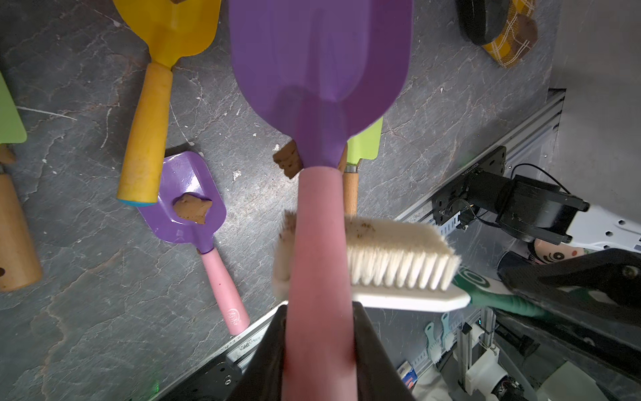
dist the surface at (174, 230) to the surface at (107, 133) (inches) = 3.8
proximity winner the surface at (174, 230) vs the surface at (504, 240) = surface at (174, 230)
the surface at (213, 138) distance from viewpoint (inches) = 8.8
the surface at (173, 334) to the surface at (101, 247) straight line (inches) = 5.2
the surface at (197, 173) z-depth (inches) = 8.6
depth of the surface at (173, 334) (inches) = 10.8
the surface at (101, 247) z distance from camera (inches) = 8.4
